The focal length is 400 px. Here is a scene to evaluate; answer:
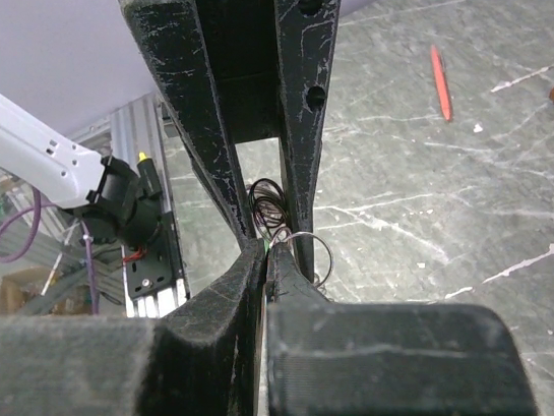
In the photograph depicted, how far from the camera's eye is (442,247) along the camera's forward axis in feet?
1.509

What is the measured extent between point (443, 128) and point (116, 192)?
431 mm

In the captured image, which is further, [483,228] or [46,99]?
[46,99]

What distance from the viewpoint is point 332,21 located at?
0.416 feet

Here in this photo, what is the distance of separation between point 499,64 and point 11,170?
0.623m

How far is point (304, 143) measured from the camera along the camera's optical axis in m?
0.151

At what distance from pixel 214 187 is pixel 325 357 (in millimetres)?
125

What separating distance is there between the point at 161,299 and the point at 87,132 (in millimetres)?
398

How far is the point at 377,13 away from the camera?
671 mm

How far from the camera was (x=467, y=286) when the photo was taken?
43.3 centimetres

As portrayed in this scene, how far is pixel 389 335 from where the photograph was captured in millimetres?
36

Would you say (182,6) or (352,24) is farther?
(352,24)

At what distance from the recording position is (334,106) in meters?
0.606

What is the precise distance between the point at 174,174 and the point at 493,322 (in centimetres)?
64.0

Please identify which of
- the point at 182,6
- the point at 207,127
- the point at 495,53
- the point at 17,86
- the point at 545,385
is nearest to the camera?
the point at 182,6

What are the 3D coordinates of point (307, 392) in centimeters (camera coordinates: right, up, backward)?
(0.3, -1.6, -3.4)

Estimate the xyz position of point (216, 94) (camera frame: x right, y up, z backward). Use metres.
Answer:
(-0.021, 0.040, -0.140)

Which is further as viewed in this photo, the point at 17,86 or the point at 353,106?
the point at 17,86

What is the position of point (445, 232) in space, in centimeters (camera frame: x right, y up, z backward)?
(19.9, -2.9, -46.7)

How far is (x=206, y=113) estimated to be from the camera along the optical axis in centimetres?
14.2

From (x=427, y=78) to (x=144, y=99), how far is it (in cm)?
50.3

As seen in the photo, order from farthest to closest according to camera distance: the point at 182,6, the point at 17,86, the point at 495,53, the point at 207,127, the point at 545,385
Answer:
the point at 17,86 → the point at 495,53 → the point at 545,385 → the point at 207,127 → the point at 182,6

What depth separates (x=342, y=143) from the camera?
1.873 feet
